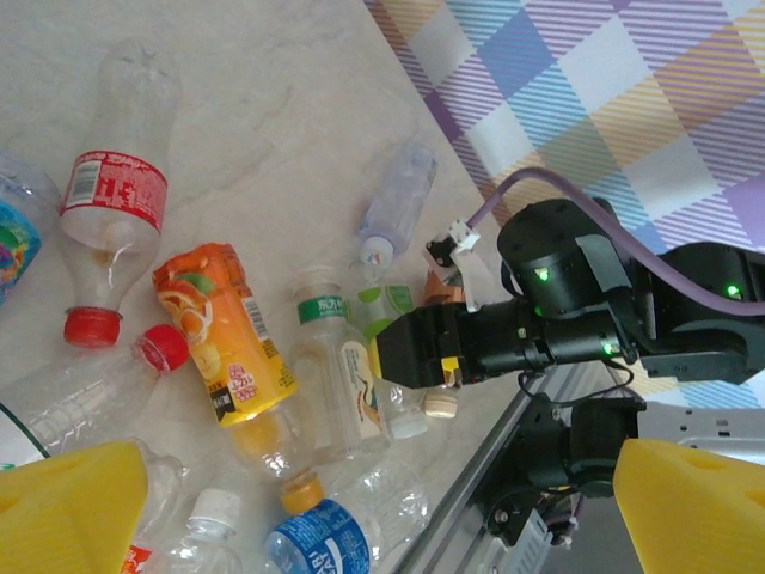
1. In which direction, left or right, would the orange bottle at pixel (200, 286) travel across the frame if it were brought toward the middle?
Right.
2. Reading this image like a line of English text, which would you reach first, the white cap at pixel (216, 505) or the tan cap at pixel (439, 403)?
The white cap.
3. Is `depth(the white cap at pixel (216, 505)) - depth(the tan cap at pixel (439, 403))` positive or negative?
Negative.
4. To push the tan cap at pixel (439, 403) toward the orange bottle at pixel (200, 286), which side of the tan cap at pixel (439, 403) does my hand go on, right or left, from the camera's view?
Right.
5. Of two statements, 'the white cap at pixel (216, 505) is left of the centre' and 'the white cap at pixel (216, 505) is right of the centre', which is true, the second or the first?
The first.
